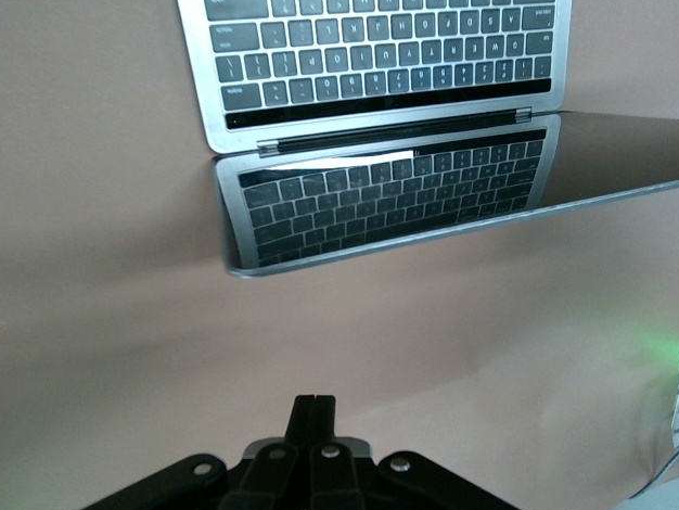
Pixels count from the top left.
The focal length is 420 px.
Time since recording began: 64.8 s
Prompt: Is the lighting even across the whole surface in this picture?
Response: No, there are soft shadows on it and a greenish glow near the right edge.

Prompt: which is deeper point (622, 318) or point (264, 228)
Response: point (622, 318)

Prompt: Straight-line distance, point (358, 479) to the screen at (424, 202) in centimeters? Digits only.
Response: 17.9

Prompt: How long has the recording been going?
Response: 64.8 s

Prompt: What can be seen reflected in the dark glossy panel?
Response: The laptop's keyboard

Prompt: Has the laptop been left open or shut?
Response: The laptop is open, with its keys exposed.

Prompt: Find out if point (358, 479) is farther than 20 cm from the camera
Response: Nope.

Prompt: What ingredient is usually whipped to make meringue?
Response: Egg whites, with sugar

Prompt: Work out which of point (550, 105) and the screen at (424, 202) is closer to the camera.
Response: screen at (424, 202)

